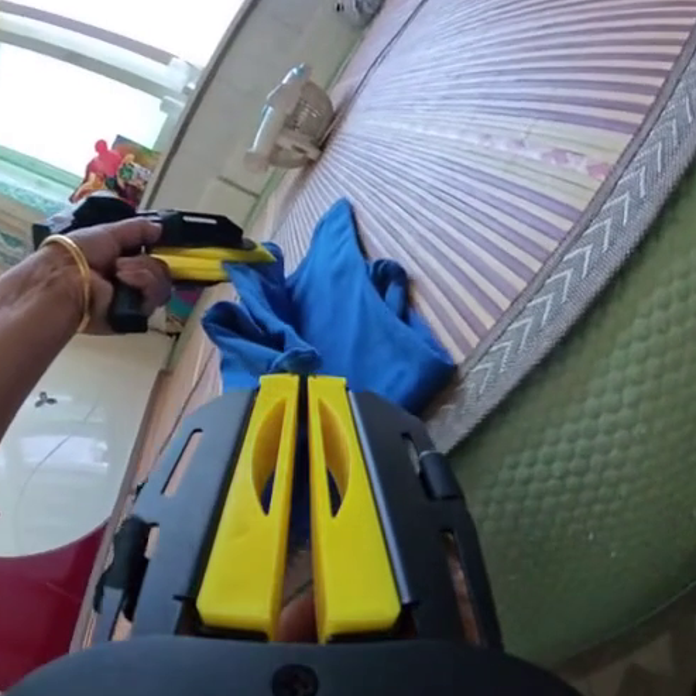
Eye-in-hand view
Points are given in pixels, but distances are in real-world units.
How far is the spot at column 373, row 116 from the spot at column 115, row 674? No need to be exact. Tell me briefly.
They're about 0.7 m apart.
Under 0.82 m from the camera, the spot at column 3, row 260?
no
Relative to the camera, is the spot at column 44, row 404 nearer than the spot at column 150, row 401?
yes
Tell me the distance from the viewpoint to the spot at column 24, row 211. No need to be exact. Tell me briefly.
1.6 m or so.
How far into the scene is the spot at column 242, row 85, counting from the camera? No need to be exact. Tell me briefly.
I'd say 1.7 m.
